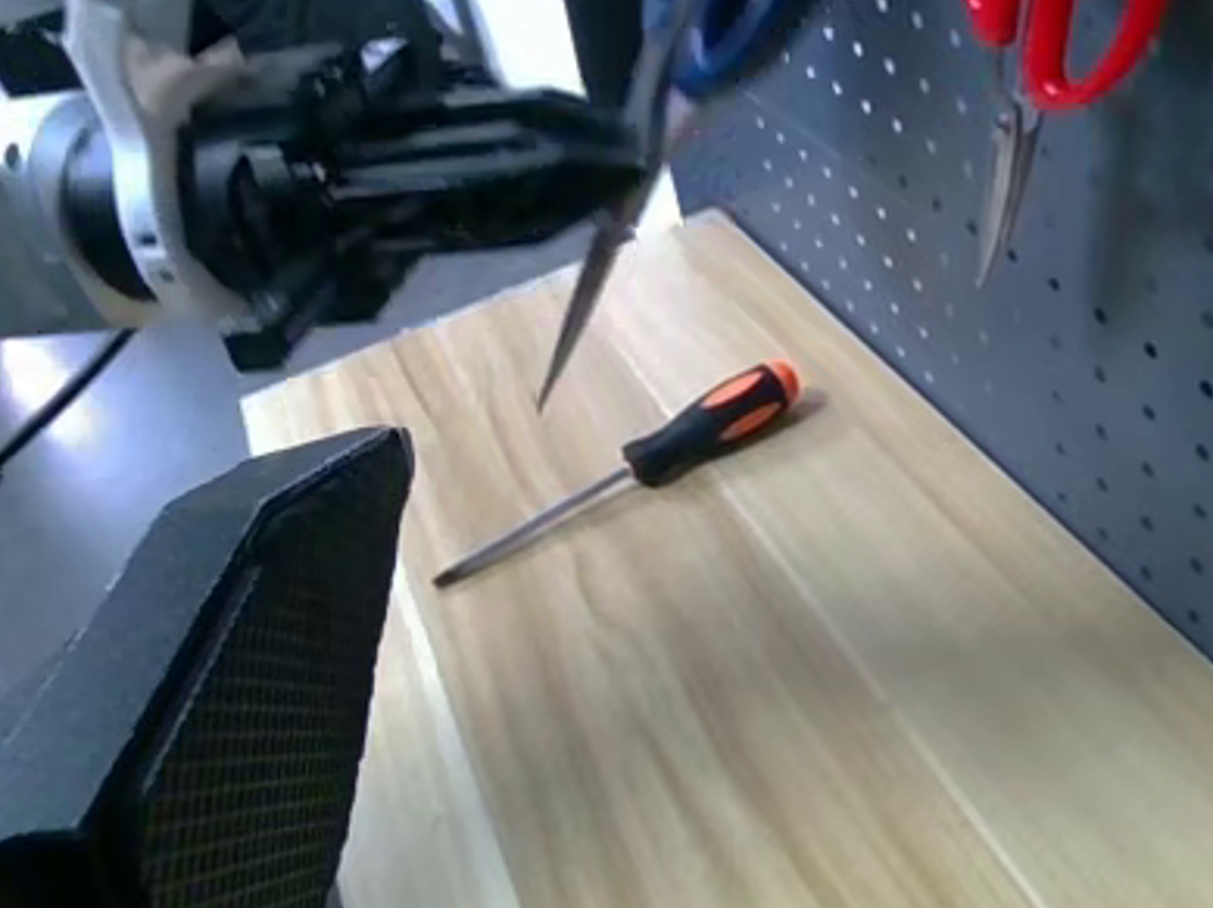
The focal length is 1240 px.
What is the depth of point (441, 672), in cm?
47.2
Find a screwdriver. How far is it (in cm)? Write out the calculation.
Pixel: (759, 394)
Edge pixels: (439, 585), (797, 376)
Span in pixels = sqrt((797 - 439)^2 + (585 - 376)^2) = 415 px
Physical span ≈ 17.9 cm
Depth = focal length * physical span / span in pixels = 1240 * 17.9 / 415 = 53.5 cm
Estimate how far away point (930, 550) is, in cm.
46.8
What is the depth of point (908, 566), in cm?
46.3
